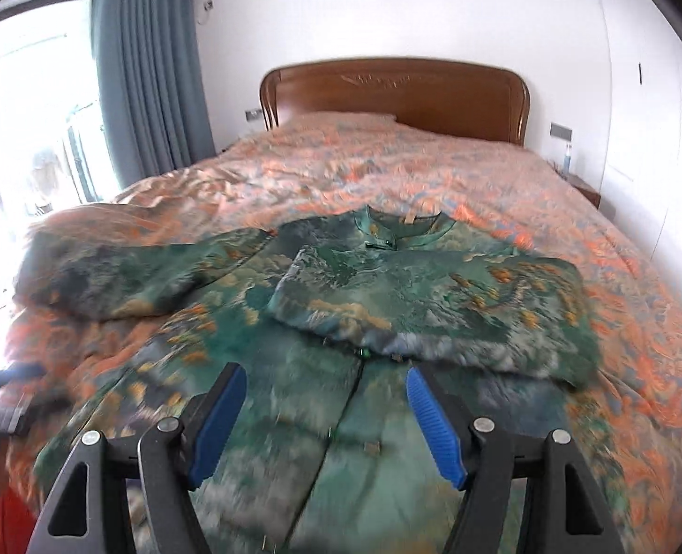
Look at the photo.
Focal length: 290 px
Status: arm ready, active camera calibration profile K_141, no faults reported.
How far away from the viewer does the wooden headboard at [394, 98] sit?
Approximately 151.1 cm.
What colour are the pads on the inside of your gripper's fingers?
Bright blue.
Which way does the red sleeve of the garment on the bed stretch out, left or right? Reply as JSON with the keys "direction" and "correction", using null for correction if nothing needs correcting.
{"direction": "left", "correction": "The sleeve is mostly dark green, not red."}
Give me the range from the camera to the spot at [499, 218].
Its depth is about 50.6 cm.
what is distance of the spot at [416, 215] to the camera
It's about 53.9 cm away.
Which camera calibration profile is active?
The active camera calibration profile is K_141.
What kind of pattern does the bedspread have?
It has a swirling, leafy floral pattern.
